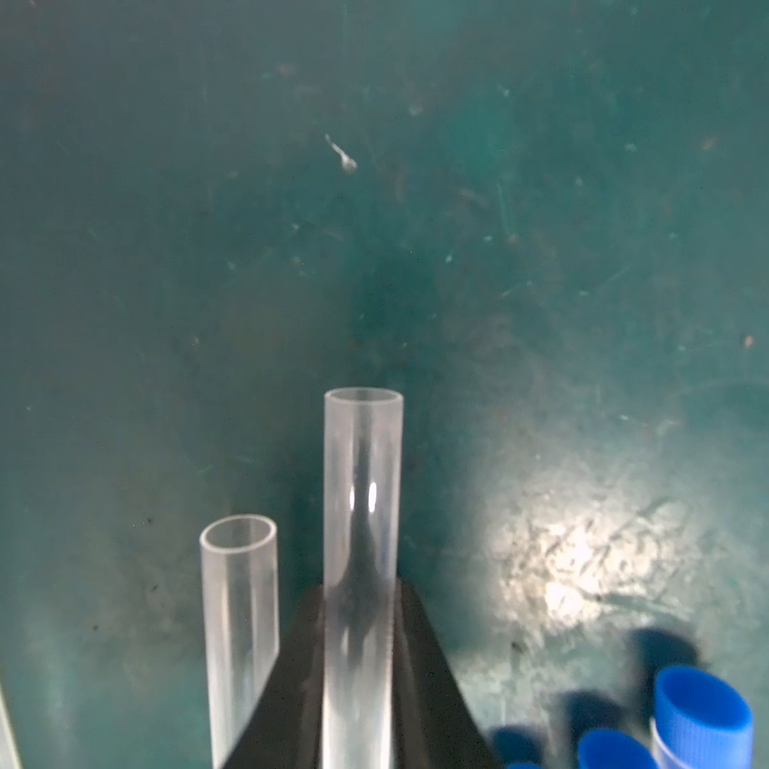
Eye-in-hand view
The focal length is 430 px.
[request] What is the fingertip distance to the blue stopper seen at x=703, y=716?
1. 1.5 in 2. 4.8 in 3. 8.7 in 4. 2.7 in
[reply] 4. 2.7 in
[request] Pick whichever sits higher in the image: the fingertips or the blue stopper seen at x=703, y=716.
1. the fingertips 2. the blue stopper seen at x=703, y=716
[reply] 1. the fingertips
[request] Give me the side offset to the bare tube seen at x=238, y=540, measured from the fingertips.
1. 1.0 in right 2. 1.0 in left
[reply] 2. 1.0 in left
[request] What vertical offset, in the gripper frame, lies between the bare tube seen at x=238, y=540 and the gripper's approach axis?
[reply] 0.7 in up
